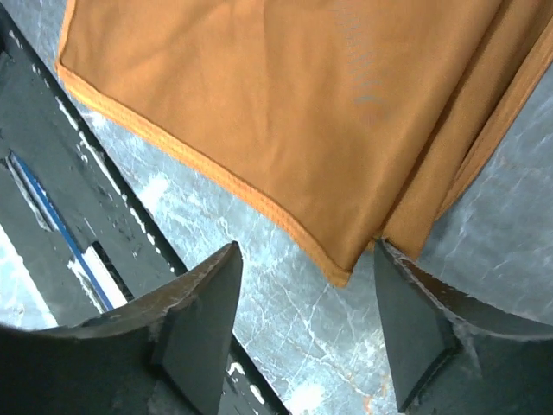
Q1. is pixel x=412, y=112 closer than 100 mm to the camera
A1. Nope

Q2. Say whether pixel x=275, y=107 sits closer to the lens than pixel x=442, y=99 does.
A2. Nope

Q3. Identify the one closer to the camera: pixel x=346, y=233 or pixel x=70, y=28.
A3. Pixel x=346, y=233

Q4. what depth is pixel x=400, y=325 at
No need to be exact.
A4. 103 mm

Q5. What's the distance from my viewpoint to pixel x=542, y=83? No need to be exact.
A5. 127 mm

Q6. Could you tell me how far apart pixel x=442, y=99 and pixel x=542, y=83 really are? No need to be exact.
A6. 35 mm

